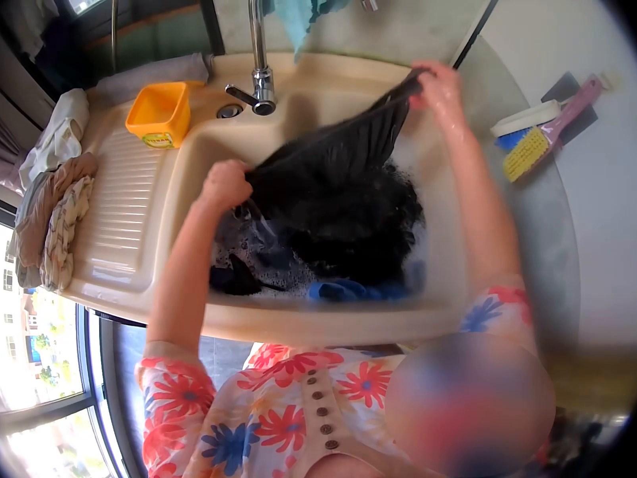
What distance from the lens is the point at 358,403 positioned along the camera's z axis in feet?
0.68

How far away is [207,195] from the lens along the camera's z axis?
12.26 inches

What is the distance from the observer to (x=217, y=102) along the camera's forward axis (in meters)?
0.48

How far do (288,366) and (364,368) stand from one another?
0.10m

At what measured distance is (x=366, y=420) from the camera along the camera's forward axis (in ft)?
0.59

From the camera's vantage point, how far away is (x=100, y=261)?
37.1cm

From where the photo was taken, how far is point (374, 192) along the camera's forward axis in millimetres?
534

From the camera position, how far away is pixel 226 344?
3.602ft

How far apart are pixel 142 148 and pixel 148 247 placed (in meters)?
0.27

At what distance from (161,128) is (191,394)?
43.8 cm

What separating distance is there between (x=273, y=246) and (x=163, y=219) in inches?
9.30

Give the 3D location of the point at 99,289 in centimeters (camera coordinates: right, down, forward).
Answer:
(-42.5, 10.5, 33.1)

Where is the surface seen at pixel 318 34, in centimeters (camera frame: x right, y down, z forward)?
(1.0, -45.3, 40.4)

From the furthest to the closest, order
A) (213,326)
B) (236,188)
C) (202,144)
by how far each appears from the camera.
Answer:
(202,144), (213,326), (236,188)

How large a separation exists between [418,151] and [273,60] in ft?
1.42

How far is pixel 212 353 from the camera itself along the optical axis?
1.07 meters

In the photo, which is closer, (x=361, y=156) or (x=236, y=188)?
(x=236, y=188)

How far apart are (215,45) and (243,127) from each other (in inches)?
10.10

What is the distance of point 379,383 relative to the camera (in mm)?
220

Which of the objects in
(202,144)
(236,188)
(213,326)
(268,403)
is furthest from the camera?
(202,144)

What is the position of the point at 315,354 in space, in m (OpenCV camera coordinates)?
(-0.003, 0.162, 0.317)

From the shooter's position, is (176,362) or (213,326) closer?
(176,362)
